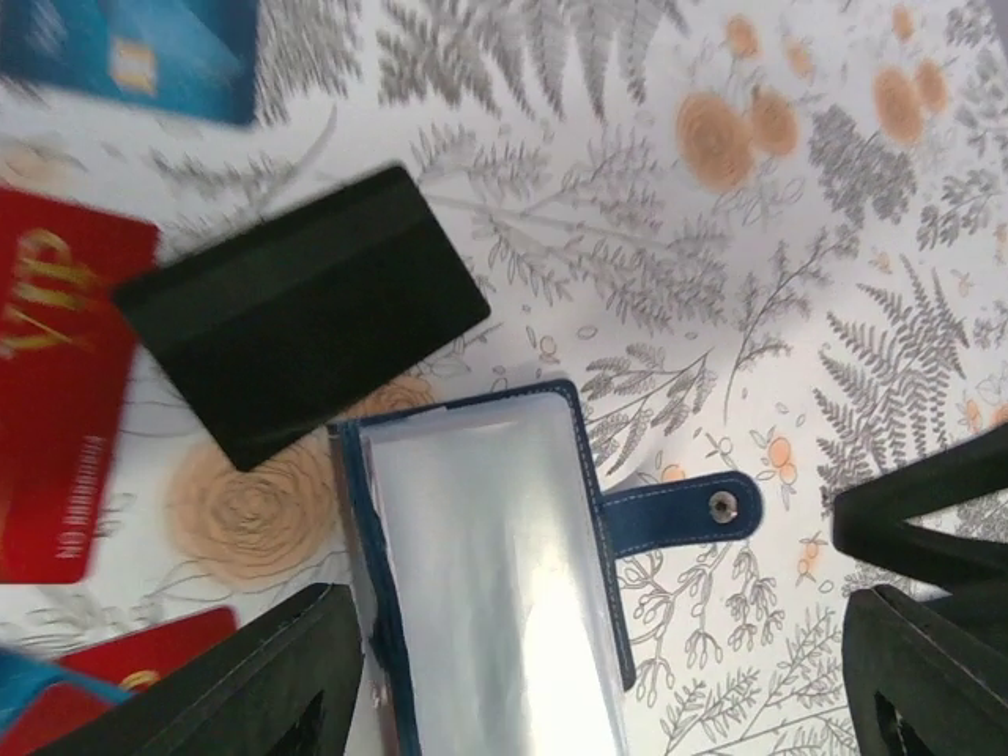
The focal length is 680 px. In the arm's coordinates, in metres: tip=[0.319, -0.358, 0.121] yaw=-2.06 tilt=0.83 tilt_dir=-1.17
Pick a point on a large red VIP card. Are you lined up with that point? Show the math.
Large red VIP card: pixel (30, 255)
Spot straight below the gripper: (407, 571)
Error right in the picture ≈ -0.081 m
Error up in the picture ≈ 0.071 m
Picture right, in the arm's axes = (cos(yaw), sin(yaw)) = (cos(-2.06), sin(-2.06)) = (-0.470, -0.883)
Picture up, in the arm's axes = (-sin(yaw), cos(yaw)) = (0.883, -0.470)
Move = error right × picture right + error up × picture up = -0.081 × (-0.470, -0.883) + 0.071 × (0.883, -0.470) = (0.101, 0.038) m
Goal = tip + move = (0.319, -0.358) + (0.101, 0.038) = (0.420, -0.320) m
Distance to move = √(0.101² + 0.038²) = 0.108 m
Lined up (within 0.02 m)? 0.108 ≥ 0.02, so no
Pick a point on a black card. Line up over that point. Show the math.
Black card: pixel (312, 306)
Spot straight below the gripper: (407, 571)
Error right in the picture ≈ -0.021 m
Error up in the picture ≈ 0.068 m
Picture right, in the arm's axes = (cos(yaw), sin(yaw)) = (cos(-2.06), sin(-2.06)) = (-0.470, -0.883)
Picture up, in the arm's axes = (-sin(yaw), cos(yaw)) = (0.883, -0.470)
Move = error right × picture right + error up × picture up = -0.021 × (-0.470, -0.883) + 0.068 × (0.883, -0.470) = (0.070, -0.013) m
Goal = tip + move = (0.319, -0.358) + (0.070, -0.013) = (0.389, -0.371) m
Distance to move = √(0.070² + (-0.013)²) = 0.071 m
Lined up before moving (within 0.02 m)? 0.071 ≥ 0.02, so no
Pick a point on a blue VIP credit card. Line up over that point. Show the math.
Blue VIP credit card: pixel (159, 54)
Spot straight below the gripper: (407, 571)
Error right in the picture ≈ -0.061 m
Error up in the picture ≈ 0.128 m
Picture right, in the arm's axes = (cos(yaw), sin(yaw)) = (cos(-2.06), sin(-2.06)) = (-0.470, -0.883)
Picture up, in the arm's axes = (-sin(yaw), cos(yaw)) = (0.883, -0.470)
Move = error right × picture right + error up × picture up = -0.061 × (-0.470, -0.883) + 0.128 × (0.883, -0.470) = (0.142, -0.006) m
Goal = tip + move = (0.319, -0.358) + (0.142, -0.006) = (0.461, -0.364) m
Distance to move = √(0.142² + (-0.006)²) = 0.142 m
Lined up before moving (within 0.02 m)? 0.142 ≥ 0.02, so no
